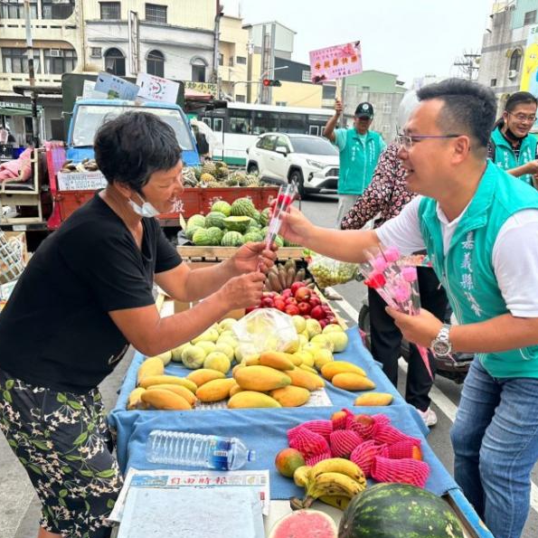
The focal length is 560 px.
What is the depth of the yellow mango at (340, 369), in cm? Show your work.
Opposite edges: (320, 373), (361, 368)
Actual span ≈ 26.1 cm
Span in the image = sqrt((361 - 320)^2 + (373 - 368)^2) = 41 px
Distance = focal length * actual span / span in the image = 560 * 26.1 / 41 = 356.5 cm
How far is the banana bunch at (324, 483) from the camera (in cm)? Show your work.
Opposite edges: (294, 483), (367, 483)
Actual span ≈ 27.9 cm
Span in the image = 367 - 294 = 73 px
Distance = focal length * actual span / span in the image = 560 * 27.9 / 73 = 214.0 cm
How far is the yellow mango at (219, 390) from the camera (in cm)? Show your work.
Opposite edges: (195, 395), (237, 385)
Actual span ≈ 24.5 cm
Span in the image = sqrt((237 - 195)^2 + (395 - 385)^2) = 43 px
Distance = focal length * actual span / span in the image = 560 * 24.5 / 43 = 319.1 cm
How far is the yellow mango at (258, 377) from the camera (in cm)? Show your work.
Opposite edges: (233, 375), (290, 382)
Actual span ≈ 32.6 cm
Span in the image = sqrt((290 - 233)^2 + (382 - 375)^2) = 57 px
Distance = focal length * actual span / span in the image = 560 * 32.6 / 57 = 320.3 cm
